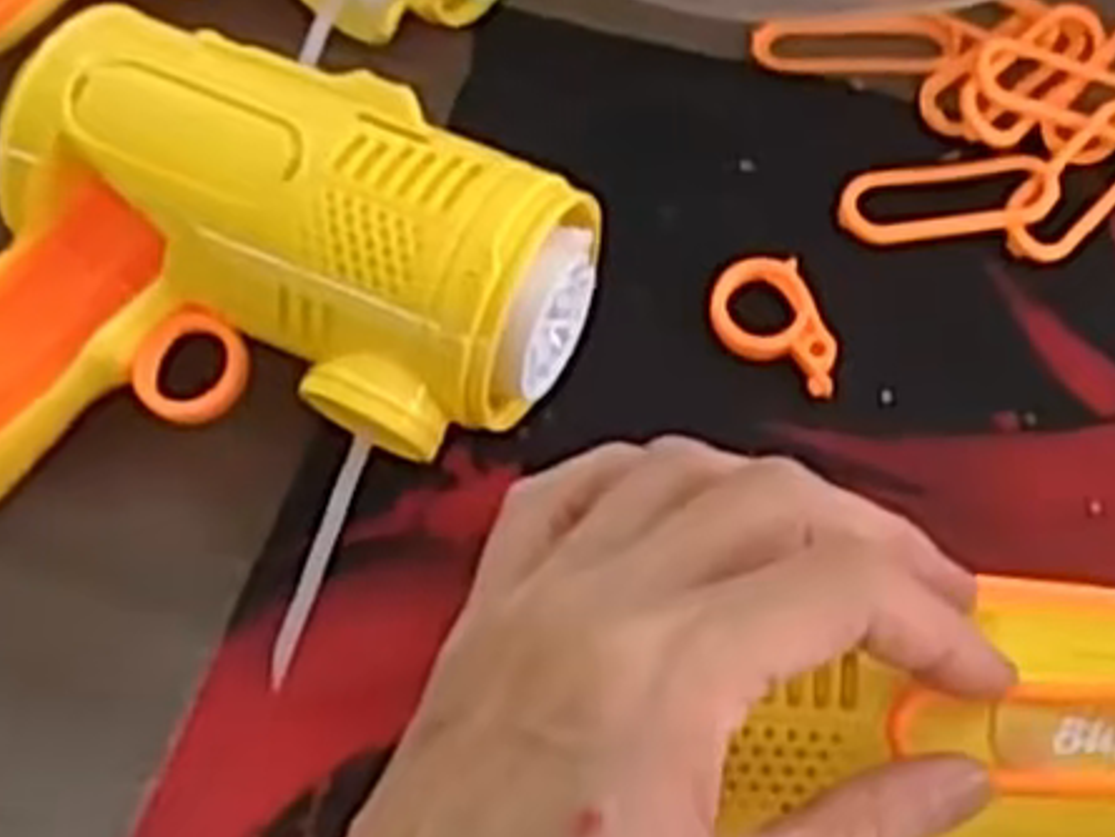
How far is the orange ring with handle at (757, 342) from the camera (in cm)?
40.6
